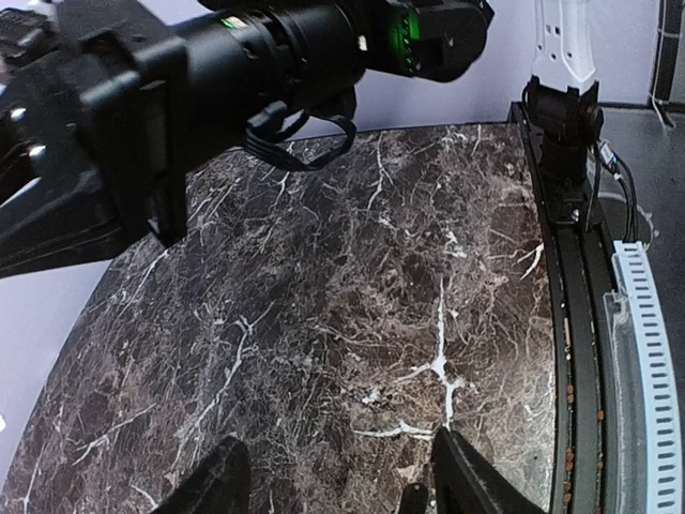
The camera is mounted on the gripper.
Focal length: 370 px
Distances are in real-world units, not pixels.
The segment joining point (279, 103) and point (368, 280) has a length of 0.303 m.
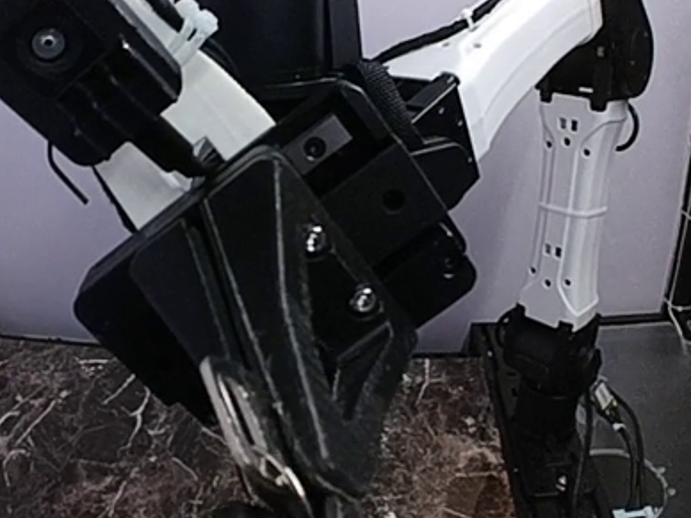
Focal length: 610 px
The segment joining point (485, 169) and point (132, 276) has a length of 0.627 m.
